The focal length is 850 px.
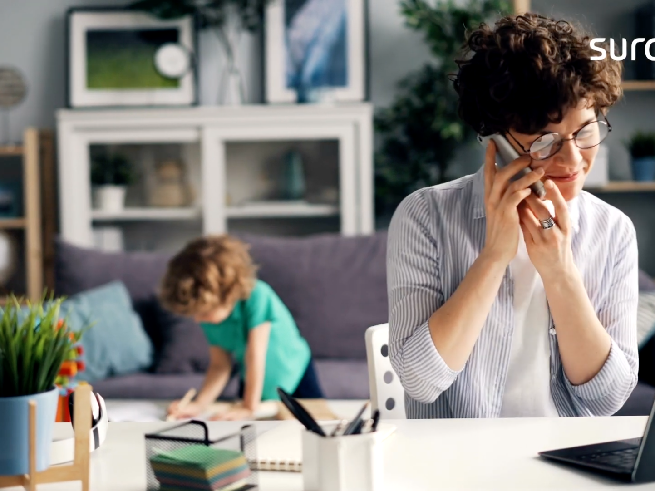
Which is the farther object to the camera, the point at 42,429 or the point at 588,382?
the point at 588,382

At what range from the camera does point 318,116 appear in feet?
11.8

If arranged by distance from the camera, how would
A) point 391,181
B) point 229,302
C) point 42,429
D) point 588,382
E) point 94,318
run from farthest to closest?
point 391,181
point 94,318
point 229,302
point 588,382
point 42,429

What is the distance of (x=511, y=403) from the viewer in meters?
1.42

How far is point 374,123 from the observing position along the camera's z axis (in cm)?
378

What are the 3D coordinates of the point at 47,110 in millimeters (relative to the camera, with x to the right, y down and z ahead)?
(-1319, -636, 3940)

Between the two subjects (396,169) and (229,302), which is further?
(396,169)

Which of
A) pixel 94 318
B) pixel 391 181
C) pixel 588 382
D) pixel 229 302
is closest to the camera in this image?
pixel 588 382

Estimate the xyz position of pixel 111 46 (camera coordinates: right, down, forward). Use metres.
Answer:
(-0.96, -0.89, 3.73)

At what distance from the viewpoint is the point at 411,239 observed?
1.42m

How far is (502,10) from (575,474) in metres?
2.90

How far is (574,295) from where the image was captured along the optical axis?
51.6 inches

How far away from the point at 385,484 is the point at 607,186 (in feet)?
9.51

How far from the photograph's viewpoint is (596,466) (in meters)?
1.03

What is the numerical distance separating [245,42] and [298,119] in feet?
1.80

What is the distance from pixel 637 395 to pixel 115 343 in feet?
5.74

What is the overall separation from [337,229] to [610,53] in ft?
7.69

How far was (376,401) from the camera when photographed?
1.51 m

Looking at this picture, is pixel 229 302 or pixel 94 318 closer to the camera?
pixel 229 302

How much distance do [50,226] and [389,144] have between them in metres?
1.59

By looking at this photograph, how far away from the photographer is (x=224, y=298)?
2.38 m

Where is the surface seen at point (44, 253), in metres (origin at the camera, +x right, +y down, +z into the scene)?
(-1.30, 0.04, 3.84)

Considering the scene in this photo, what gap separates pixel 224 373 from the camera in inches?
98.4
